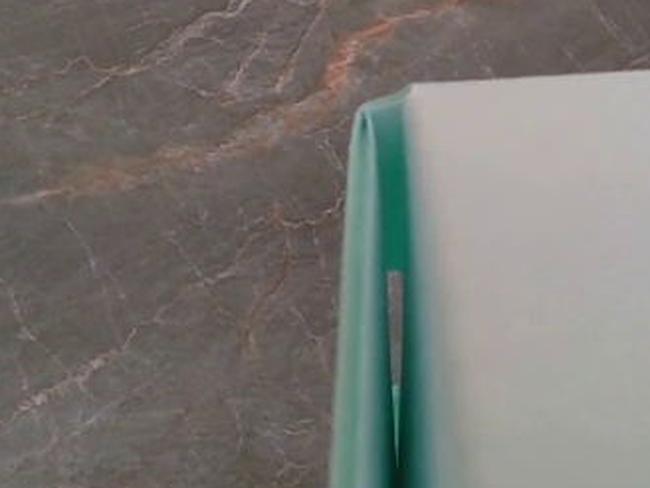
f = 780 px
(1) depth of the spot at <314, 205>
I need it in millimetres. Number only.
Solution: 225
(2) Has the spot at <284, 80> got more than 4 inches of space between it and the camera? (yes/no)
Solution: yes
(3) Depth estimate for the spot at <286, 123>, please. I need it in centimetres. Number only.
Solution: 23.0
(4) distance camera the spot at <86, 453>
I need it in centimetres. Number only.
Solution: 20.4
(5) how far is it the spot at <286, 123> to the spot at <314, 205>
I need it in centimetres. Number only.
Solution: 2.6
